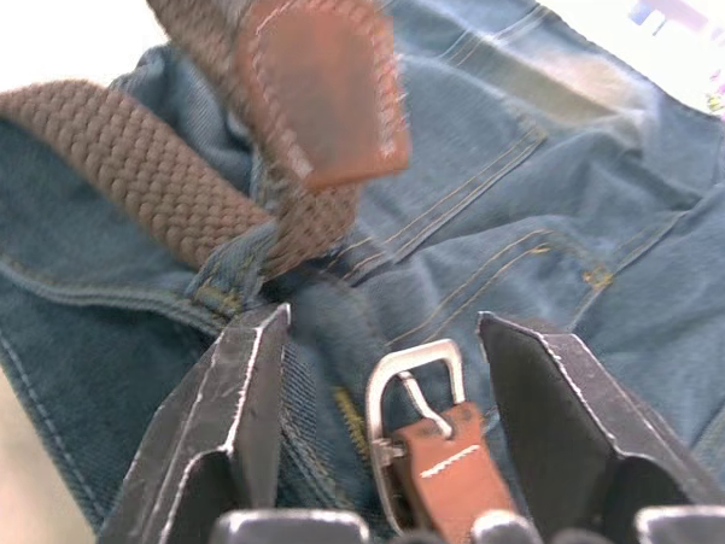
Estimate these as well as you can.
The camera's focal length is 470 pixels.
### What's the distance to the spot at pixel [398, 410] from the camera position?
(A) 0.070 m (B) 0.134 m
B

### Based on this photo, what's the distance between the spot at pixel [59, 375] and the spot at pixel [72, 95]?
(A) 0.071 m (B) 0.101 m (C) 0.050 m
A

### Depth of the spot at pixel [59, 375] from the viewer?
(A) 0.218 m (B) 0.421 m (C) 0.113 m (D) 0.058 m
C

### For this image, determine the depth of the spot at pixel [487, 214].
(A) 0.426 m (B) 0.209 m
B

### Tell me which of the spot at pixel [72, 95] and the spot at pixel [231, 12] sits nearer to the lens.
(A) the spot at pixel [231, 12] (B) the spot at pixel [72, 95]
A

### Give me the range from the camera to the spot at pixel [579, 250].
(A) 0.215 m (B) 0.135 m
A

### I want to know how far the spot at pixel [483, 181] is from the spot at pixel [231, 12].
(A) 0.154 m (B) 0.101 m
A

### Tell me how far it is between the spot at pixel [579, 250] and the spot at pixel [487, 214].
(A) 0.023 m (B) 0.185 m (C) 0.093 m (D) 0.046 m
D

